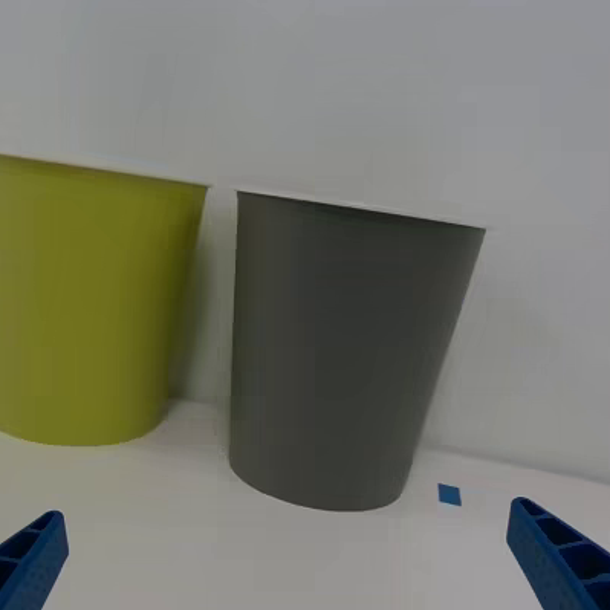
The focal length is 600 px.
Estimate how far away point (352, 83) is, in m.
0.550
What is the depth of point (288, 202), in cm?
40.0
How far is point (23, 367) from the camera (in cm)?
48.1
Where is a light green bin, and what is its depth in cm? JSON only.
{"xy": [81, 301], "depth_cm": 46.4}
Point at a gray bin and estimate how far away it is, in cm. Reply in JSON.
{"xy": [344, 355], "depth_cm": 42.4}
